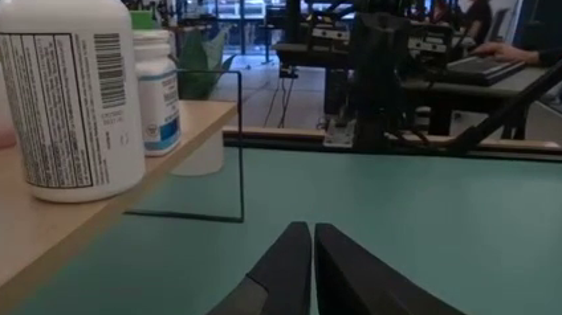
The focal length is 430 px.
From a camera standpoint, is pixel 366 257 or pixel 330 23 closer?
pixel 366 257

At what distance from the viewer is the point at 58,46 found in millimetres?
196

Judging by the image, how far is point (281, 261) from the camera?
8.2cm

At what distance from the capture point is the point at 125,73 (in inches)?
8.74

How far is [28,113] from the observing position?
0.663ft

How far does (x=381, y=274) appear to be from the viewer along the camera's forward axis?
0.247 ft

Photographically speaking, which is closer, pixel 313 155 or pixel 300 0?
pixel 313 155

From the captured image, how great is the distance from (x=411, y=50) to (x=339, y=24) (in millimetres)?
102

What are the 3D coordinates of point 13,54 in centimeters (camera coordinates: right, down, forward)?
(-12.3, -4.7, 19.5)

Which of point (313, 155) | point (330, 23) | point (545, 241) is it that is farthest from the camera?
point (313, 155)

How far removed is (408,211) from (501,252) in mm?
122

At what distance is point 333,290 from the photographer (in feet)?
0.272

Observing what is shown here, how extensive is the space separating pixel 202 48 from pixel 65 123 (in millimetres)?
435

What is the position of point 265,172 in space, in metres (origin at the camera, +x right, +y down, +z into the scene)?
(-0.025, 0.024, 0.677)

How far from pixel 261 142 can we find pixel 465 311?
0.514 metres

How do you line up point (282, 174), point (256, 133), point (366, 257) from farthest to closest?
1. point (256, 133)
2. point (282, 174)
3. point (366, 257)

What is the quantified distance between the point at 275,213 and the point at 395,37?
0.265 meters

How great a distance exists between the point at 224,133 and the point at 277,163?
181 millimetres

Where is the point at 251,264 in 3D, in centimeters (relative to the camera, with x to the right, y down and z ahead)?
(-3.1, 10.9, 43.6)

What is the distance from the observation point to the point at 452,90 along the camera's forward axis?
3.519ft

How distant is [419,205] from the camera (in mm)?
568

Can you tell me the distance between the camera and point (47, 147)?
0.205 m

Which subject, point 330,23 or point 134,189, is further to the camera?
point 330,23
